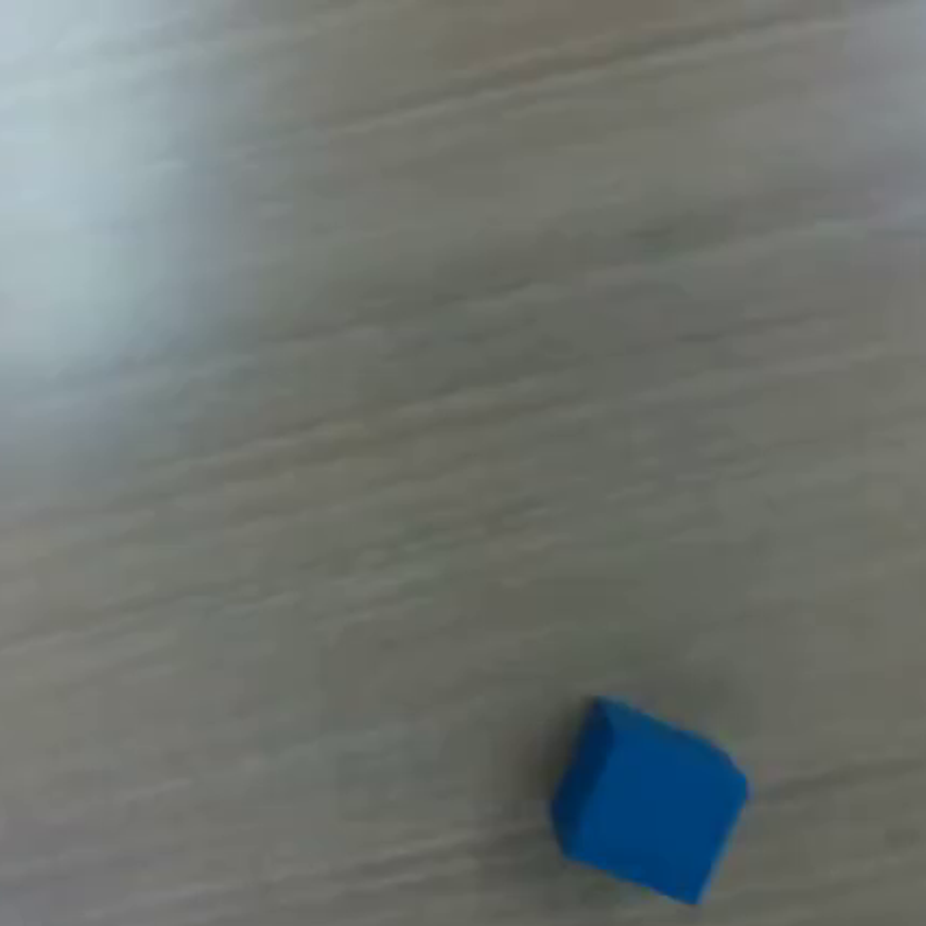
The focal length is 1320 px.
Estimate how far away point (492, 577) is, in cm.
25.8
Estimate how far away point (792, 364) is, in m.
0.254
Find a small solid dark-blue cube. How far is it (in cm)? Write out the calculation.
Location: (651, 794)
Endpoints: (567, 768), (727, 836)
Size in the image = √((727 − 567)² + (836 − 768)²) = 174 px
Real size ≈ 3.1 cm
Distance = focal length × real size ÷ size in the image = 1320 × 3.1 ÷ 174 = 23.5 cm
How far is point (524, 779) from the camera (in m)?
0.262
